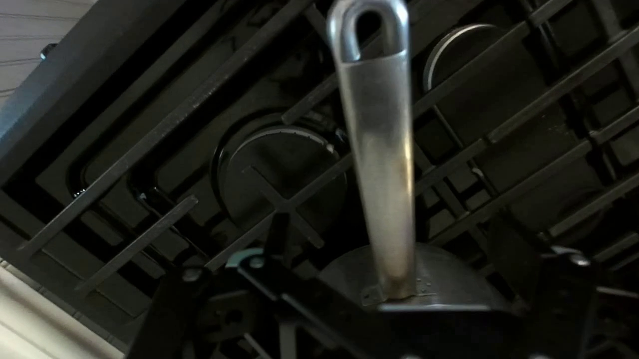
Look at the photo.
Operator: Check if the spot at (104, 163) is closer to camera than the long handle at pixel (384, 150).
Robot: no
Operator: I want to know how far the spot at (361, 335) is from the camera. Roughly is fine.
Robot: 8 cm
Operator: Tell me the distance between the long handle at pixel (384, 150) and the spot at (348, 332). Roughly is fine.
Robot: 9 cm
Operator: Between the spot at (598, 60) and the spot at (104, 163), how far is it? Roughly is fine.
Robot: 37 cm
